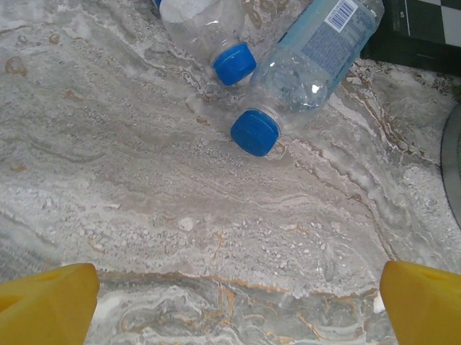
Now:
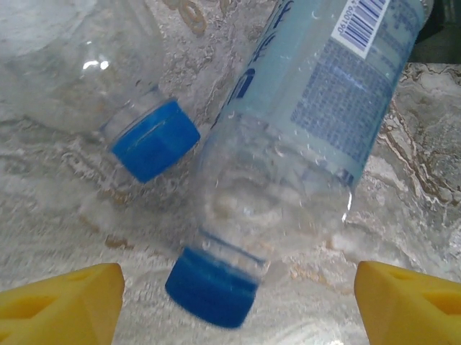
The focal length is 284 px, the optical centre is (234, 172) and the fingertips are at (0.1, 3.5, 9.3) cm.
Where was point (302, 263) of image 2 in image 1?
[302, 160]
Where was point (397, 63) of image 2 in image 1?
[357, 38]
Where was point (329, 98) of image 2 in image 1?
[320, 45]
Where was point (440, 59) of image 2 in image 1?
[402, 61]
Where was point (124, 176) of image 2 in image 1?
[210, 89]
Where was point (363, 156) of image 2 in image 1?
[335, 74]
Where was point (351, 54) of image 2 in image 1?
[333, 30]
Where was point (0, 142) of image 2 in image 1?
[155, 61]
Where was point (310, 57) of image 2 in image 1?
[313, 27]
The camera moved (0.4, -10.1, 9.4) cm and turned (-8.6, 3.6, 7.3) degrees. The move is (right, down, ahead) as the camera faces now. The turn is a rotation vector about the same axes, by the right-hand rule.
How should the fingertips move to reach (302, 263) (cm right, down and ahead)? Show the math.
Match in image 1: (302, 160)
Lens distortion: small
With the camera's turn undone = (302, 160) rotated by (8.6, -3.6, -7.3) degrees = (280, 110)
Disparity in y = 110 - 263 = -153 px
Pixels from centre = 110 - 172 = -62 px
Depth = (focal length * move down - pixels from centre * move ahead) / disparity = (284 * (-10.1) - (-62) * 9.4) / (-153) = (-2868.4 - (-582.8)) / (-153) = -2285.6 / (-153) = 14.9 cm
Right of the camera = (x - centre x) * depth / focal length = (302 - 234) * 14.9 / 284 = 3.6 cm
Down from the camera = (y - centre y) * depth / focal length = (263 - 172) * 14.9 / 284 = 4.8 cm
From the fingertips = (right, down, depth) - fingertips = (3.6, 4.8, 14.9) - (0.1, 3.5, 9.3) = (3.5, 1.3, 5.6) cm
Between the fingers? no
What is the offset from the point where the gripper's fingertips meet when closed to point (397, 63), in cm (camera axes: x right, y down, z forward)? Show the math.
Match in image 1: (357, 38)
Lens distortion: small
With the camera's turn undone = (357, 38) rotated by (8.6, -3.6, -7.3) degrees = (325, -29)
Disparity in y = -29 - 63 = -92 px
Pixels from centre = -29 - 172 = -201 px
Depth = (focal length * move down - pixels from centre * move ahead) / disparity = (284 * (-10.1) - (-201) * 9.4) / (-92) = (-2868.4 - (-1889.4)) / (-92) = -979 / (-92) = 10.6 cm
Right of the camera = (x - centre x) * depth / focal length = (397 - 234) * 10.6 / 284 = 6.1 cm
Down from the camera = (y - centre y) * depth / focal length = (63 - 172) * 10.6 / 284 = -4.1 cm
From the fingertips = (right, down, depth) - fingertips = (6.1, -4.1, 10.6) - (0.1, 3.5, 9.3) = (6.0, -7.6, 1.3) cm
Between the fingers? no
